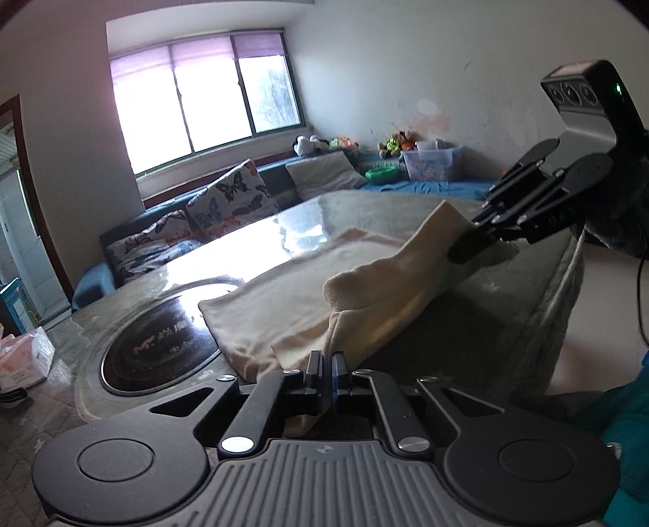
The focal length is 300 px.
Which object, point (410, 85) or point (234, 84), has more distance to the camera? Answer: Point (234, 84) is deeper.
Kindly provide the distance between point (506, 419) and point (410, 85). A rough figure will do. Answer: ~9 feet
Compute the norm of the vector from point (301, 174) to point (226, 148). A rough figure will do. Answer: Straight line: 3 feet.
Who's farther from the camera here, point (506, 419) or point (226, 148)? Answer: The more distant is point (226, 148).
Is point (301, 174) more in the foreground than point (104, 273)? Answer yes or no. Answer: no
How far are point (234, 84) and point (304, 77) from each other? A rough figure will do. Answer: About 3 feet, straight-line.
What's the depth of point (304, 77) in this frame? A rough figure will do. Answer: Close to 9 feet.
